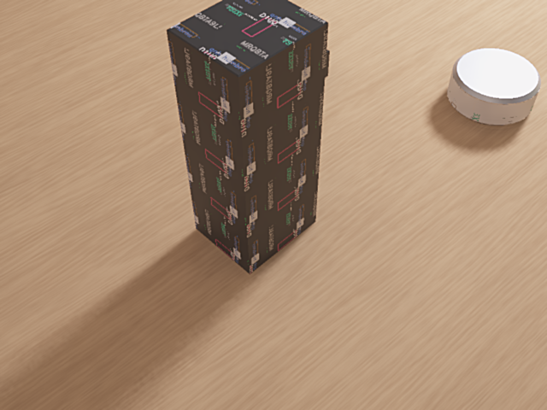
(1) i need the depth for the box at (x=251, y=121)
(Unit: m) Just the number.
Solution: 0.426
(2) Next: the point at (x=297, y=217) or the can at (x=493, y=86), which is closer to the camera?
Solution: point at (x=297, y=217)
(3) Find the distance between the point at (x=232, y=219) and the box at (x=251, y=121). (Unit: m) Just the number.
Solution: 0.105
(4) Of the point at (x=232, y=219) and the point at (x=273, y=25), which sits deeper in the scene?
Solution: point at (x=232, y=219)
